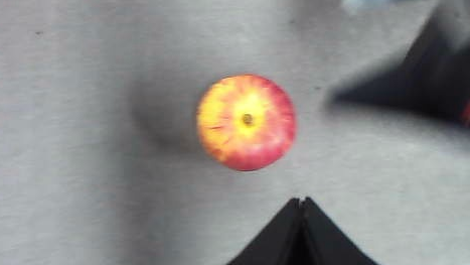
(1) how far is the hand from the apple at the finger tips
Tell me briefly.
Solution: About 20.0 cm straight-line.
